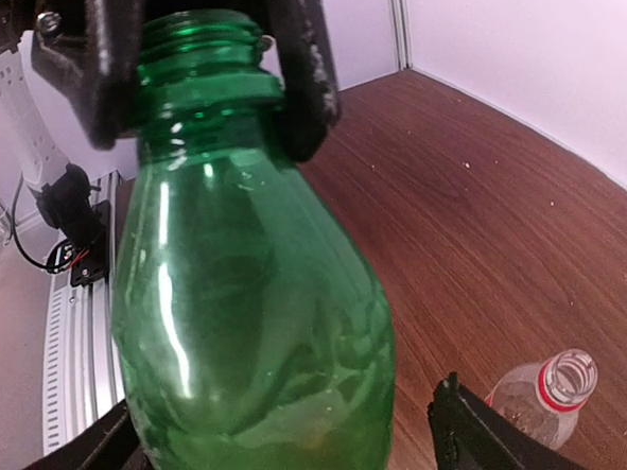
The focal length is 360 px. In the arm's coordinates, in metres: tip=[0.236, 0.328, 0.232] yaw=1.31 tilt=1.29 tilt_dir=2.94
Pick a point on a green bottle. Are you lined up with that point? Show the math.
Green bottle: pixel (253, 331)
Spot straight below the gripper: (298, 405)
Gap right in the picture ≈ 0.005 m (measured in the arm's xy plane; from this camera angle, the point appears left of the landing spot)
Gap up in the picture ≈ -0.009 m (measured in the arm's xy plane; from this camera angle, the point appears above the landing spot)
Picture right, in the arm's axes = (cos(yaw), sin(yaw)) = (cos(1.31), sin(1.31)) = (0.258, 0.966)
Picture up, in the arm's axes = (-sin(yaw), cos(yaw)) = (-0.966, 0.258)
Move = gap right × picture right + gap up × picture up = 0.005 × (0.258, 0.966) + (-0.009) × (-0.966, 0.258) = (0.010, 0.003) m
Target = tip + move = (0.236, 0.328) + (0.010, 0.003) = (0.246, 0.331) m
Distance to move = √(0.010² + 0.003²) = 0.010 m
Lined up (within 0.02 m)? 0.010 < 0.02, so yes
